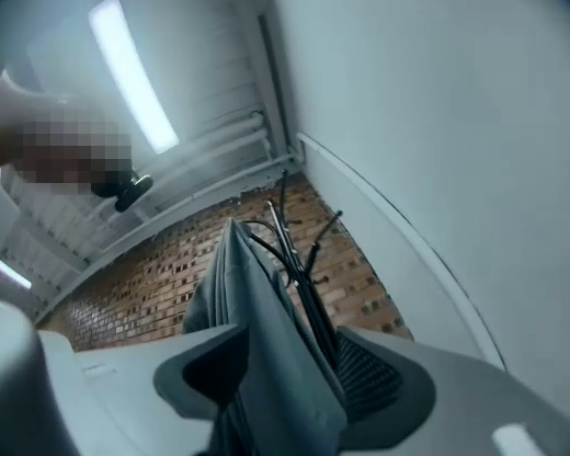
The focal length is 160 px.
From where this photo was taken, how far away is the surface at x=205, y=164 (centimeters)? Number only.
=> 164.9
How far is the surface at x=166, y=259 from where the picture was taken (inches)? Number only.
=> 47.0
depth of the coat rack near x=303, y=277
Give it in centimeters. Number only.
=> 45.2
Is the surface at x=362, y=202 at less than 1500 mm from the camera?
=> Yep
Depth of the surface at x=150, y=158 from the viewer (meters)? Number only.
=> 1.386
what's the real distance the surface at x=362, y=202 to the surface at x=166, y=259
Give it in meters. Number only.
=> 1.464
